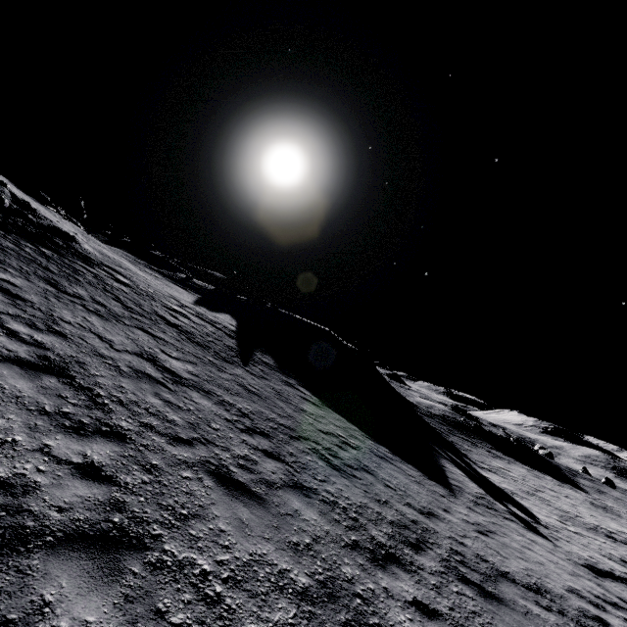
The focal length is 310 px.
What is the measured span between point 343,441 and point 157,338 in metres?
8.04

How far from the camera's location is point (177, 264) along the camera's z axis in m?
49.5

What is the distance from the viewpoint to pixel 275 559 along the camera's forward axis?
4707 mm

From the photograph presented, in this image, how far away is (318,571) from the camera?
4938mm

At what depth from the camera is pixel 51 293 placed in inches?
407

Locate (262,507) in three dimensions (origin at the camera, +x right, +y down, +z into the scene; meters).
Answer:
(-0.93, 3.52, 5.68)

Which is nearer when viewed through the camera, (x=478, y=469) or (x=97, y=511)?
(x=97, y=511)

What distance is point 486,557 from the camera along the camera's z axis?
8500 millimetres

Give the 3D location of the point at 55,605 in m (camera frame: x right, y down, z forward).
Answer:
(-2.35, 2.66, 2.85)

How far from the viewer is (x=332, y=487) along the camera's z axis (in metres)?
7.89

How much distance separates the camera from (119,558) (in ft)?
11.6

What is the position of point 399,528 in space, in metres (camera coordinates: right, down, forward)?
(2.10, 5.26, 7.67)

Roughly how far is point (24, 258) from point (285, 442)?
41.2 ft

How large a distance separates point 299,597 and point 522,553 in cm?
989

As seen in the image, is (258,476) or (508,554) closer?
(258,476)

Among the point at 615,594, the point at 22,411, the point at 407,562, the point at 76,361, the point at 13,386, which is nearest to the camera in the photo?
the point at 22,411

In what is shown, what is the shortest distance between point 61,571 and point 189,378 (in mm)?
6749

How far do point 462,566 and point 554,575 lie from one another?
488 cm

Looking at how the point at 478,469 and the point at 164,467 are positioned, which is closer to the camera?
the point at 164,467

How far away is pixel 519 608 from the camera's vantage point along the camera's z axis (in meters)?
6.81

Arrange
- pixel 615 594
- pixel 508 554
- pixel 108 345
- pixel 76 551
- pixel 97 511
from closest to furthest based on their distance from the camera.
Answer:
pixel 76 551 < pixel 97 511 < pixel 108 345 < pixel 508 554 < pixel 615 594

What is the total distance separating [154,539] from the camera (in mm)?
3984

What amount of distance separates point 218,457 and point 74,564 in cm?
332
